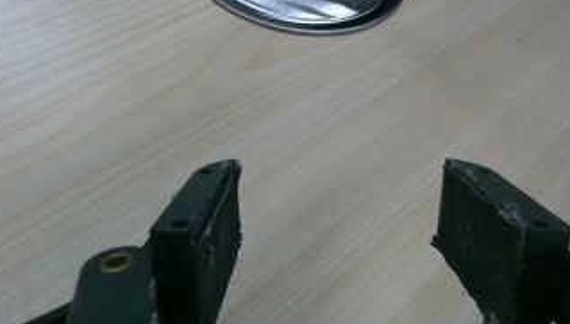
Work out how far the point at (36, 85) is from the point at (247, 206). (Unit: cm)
11.3 centimeters
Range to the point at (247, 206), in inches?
6.5 inches
